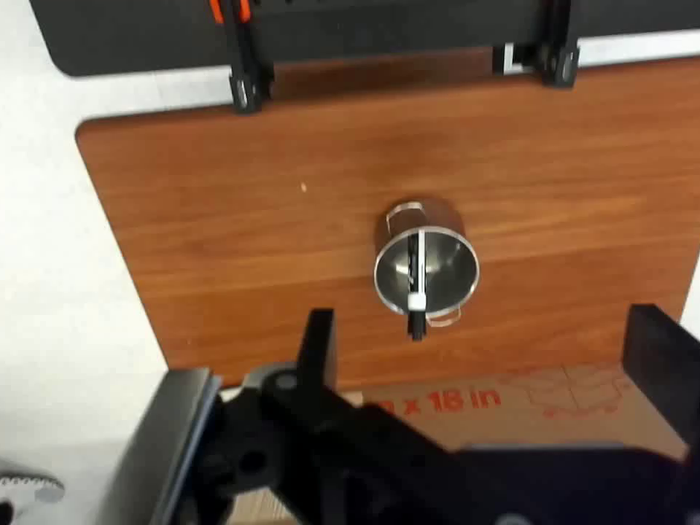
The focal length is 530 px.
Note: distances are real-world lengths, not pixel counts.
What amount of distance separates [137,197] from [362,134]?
21.9 cm

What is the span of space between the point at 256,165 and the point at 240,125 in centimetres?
4.0

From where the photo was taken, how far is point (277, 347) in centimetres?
62.3

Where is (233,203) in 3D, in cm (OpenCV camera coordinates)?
(-11.0, -5.6, 52.1)

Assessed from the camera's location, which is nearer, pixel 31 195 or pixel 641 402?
pixel 641 402

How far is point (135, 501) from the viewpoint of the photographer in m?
0.084

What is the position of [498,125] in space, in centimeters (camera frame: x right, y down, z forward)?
(13.5, -12.4, 47.7)

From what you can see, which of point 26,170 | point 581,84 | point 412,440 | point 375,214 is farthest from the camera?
point 26,170

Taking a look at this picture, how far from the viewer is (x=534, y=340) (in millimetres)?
621

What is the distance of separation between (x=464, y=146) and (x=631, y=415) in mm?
361

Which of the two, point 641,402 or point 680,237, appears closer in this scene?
point 680,237

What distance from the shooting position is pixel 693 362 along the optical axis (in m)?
0.125

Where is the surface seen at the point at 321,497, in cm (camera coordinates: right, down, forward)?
(-0.5, 4.5, 10.4)

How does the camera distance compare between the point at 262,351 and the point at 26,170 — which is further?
the point at 26,170

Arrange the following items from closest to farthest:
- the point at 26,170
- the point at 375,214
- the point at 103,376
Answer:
the point at 375,214
the point at 26,170
the point at 103,376

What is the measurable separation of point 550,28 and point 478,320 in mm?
312

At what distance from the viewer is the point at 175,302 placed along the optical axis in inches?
23.11

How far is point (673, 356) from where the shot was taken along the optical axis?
133 mm

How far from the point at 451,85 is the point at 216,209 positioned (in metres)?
0.248

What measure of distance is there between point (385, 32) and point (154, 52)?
19.4 cm

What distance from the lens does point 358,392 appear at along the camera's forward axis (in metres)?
0.663

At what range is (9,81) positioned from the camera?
3.935 feet

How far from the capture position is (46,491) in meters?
1.929
